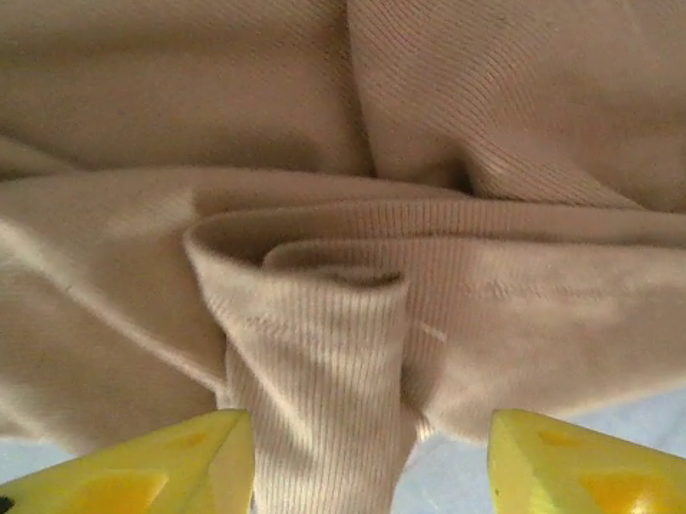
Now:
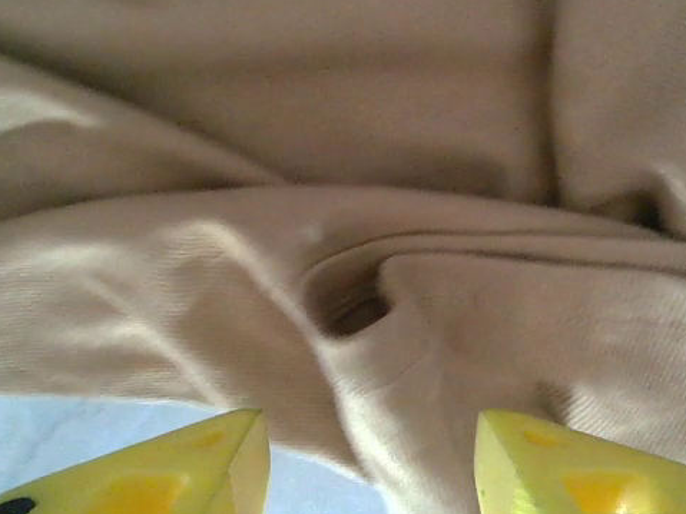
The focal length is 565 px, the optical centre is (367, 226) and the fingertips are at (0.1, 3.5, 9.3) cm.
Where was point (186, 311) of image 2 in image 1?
out of view
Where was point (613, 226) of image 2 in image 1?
[433, 192]
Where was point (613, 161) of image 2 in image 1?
[421, 129]
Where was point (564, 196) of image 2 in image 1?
[381, 168]
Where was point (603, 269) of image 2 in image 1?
[431, 233]
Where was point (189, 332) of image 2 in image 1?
out of view
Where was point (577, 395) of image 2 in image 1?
[423, 368]
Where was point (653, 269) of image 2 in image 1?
[468, 230]
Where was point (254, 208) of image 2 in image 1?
[37, 199]
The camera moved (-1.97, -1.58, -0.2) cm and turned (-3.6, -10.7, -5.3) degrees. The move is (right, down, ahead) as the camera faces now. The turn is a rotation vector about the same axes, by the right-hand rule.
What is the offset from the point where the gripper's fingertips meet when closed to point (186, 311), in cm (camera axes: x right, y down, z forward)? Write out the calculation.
Same point in image 1: out of view, so can't triangulate
Estimated depth ≈ 15.6 cm
Right of the camera = (x − centre x) × depth ÷ focal length = (186 − 367) × 15.6 ÷ 565 = -5.0 cm
Down from the camera = (y − centre y) × depth ÷ focal length = (311 − 226) × 15.6 ÷ 565 = 2.3 cm
Offset = (right, down, depth) − fingertips = (-5.0, 2.3, 15.6) − (0.1, 3.5, 9.3) = (-5.1, -1.2, 6.3) cm
Would the fingertips close on that exact spot? no
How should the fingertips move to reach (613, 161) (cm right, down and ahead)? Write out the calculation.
Same point in image 1: (421, 129)
Lens distortion: small
Without the rotation = (421, 129) rotated by (3.6, 10.7, 5.3) degrees = (543, 98)
Shift in x = 543 − 613 = -70 px
Pixels from centre = 543 − 367 = 176 px
Depth = (focal length × move right − pixels from centre × move ahead) ÷ shift = (565 × (-1.97) − 176 × (-0.2)) ÷ (-70) = (-1113.05 − (-35.2)) ÷ (-70) = -1077.85 ÷ (-70) = 15.4 cm
Right of the camera = (x − centre x) × depth ÷ focal length = (613 − 367) × 15.4 ÷ 565 = 6.7 cm
Down from the camera = (y − centre y) × depth ÷ focal length = (161 − 226) × 15.4 ÷ 565 = -1.8 cm
Offset = (right, down, depth) − fingertips = (6.7, -1.8, 15.4) − (0.1, 3.5, 9.3) = (6.6, -5.3, 6.1) cm
Would the fingertips close on that exact spot? no
